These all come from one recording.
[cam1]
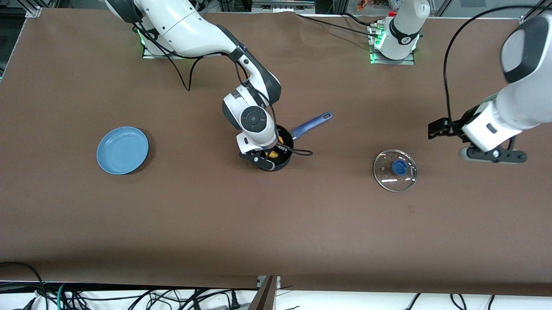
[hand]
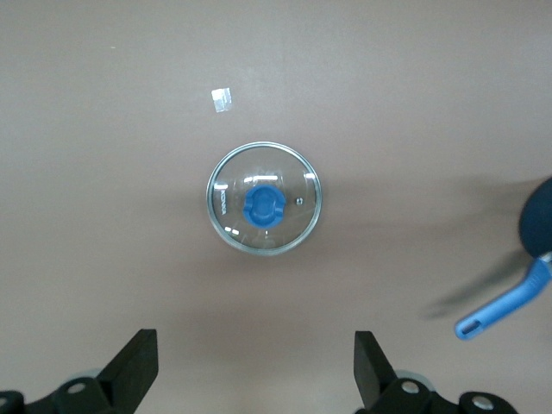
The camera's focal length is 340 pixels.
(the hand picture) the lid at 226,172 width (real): 17.3cm
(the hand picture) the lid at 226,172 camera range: 49.1cm
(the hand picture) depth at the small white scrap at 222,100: 46.5cm
